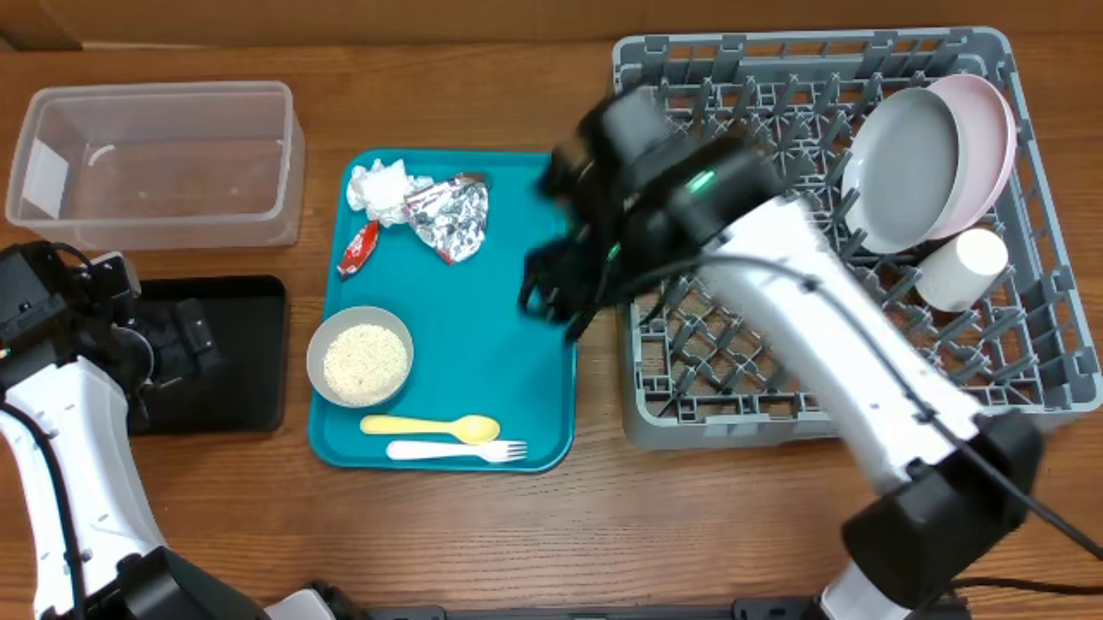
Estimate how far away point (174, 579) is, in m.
0.397
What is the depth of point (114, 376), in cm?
54.7
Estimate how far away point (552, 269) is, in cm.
63.7
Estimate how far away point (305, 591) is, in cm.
68.1
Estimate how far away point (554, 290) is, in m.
0.651
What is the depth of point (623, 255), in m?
0.604
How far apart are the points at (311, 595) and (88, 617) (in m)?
0.280
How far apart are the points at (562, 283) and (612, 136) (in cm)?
13.2
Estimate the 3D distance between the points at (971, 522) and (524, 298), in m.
0.384
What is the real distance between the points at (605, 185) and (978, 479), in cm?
31.2
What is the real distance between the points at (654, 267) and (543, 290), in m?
0.097
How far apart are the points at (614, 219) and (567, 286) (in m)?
0.066
